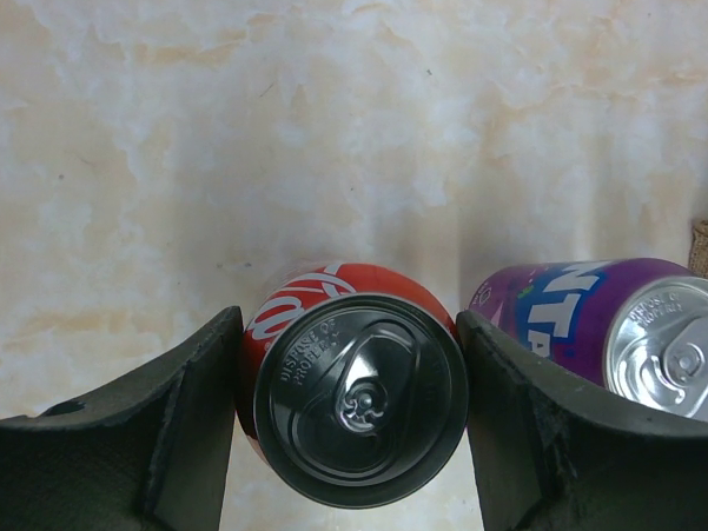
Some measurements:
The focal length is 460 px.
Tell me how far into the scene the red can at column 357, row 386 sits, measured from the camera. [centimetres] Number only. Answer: 11.1
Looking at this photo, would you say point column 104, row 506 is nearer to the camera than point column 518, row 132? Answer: Yes.
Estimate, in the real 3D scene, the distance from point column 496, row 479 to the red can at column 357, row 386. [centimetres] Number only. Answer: 3.7
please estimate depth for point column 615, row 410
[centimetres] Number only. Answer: 7.2
